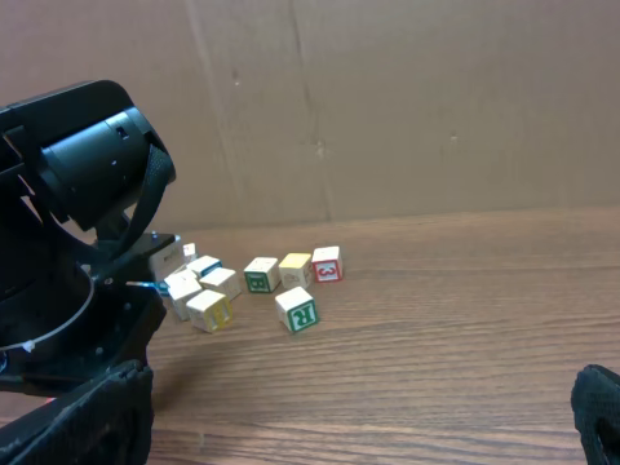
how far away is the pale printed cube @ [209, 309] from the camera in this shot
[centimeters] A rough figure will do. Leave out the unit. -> 42
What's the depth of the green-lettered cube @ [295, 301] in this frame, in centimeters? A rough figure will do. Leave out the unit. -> 41
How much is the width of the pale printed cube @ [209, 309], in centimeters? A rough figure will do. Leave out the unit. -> 4
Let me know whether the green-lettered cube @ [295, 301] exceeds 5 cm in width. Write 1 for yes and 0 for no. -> 0
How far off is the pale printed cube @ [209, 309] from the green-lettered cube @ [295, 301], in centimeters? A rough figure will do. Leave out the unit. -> 9
